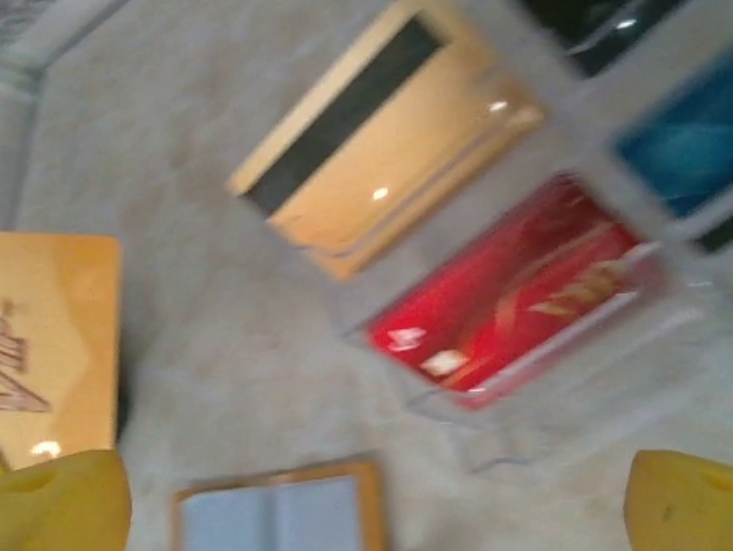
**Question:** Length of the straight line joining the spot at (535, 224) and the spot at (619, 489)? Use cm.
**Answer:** 10.3

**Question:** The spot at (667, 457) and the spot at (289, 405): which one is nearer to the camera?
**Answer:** spot at (667, 457)

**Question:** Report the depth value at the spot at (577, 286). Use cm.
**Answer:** 19.7

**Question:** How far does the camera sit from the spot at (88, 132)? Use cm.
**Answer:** 62.6

